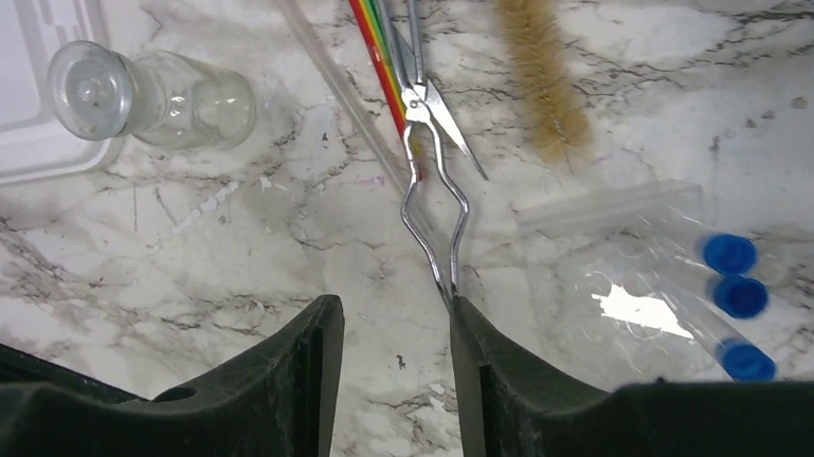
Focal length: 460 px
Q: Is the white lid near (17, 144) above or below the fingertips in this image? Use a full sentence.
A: In the image, the white lid near (17, 144) is above the fingertips.
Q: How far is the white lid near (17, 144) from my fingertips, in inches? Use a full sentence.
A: Right now, the white lid near (17, 144) is 11.6 in from the gripper tips.
